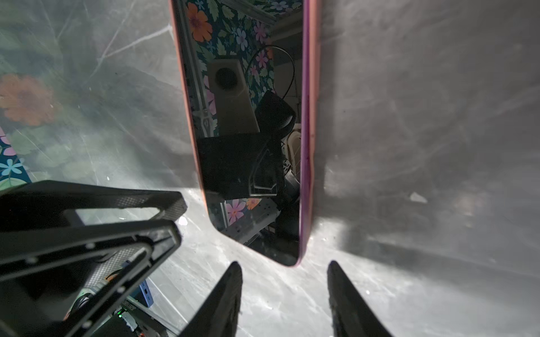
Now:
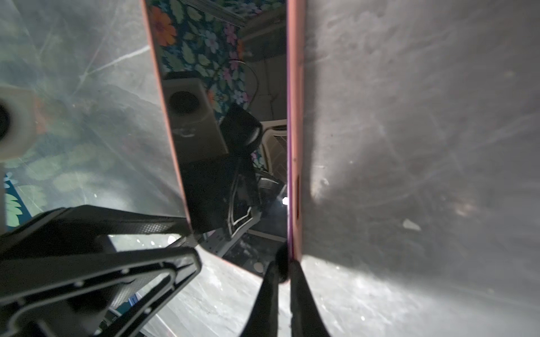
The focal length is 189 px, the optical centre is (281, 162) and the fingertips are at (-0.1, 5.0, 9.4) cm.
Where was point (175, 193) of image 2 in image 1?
[188, 174]
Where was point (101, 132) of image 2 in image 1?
[116, 115]
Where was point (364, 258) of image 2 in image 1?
[371, 232]
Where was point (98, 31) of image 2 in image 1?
[118, 14]
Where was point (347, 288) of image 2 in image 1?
[353, 263]
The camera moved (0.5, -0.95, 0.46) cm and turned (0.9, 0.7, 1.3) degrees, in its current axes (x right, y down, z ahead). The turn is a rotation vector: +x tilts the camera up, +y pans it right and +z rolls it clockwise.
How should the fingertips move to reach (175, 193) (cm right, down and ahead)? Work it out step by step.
Match in image 1: (188, 174)
Lens distortion: small, but non-square pixels can throw off triangulation
Estimated depth ≈ 13.9 cm
Right of the camera ≈ -7.8 cm
Down from the camera ≈ 2.1 cm
From the fingertips = (right, down, depth) − fingertips = (-7.8, 2.1, 13.9) − (-0.1, 5.0, 9.4) = (-7.7, -2.9, 4.5) cm
Would the fingertips close on that exact spot? no
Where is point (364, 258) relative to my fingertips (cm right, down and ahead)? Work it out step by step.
Match in image 1: (371, 232)
Lens distortion: small
Corrected for the turn = (371, 232) rotated by (-0.9, -0.7, -1.3) degrees = (370, 233)
Shift in y = 233 − 258 = -25 px
Pixels from centre = 233 − 162 = 71 px
Depth = (focal length × move down − pixels from centre × move ahead) ÷ shift = (189 × (-0.95) − 71 × 0.46) ÷ (-25) = (-179.55 − 32.66) ÷ (-25) = -212.21 ÷ (-25) = 8.5 cm
Right of the camera ≈ 3.7 cm
Down from the camera ≈ 4.0 cm
From the fingertips = (right, down, depth) − fingertips = (3.7, 4.0, 8.5) − (-0.1, 5.0, 9.4) = (3.8, -1.0, -0.9) cm
Would the fingertips close on that exact spot? maybe
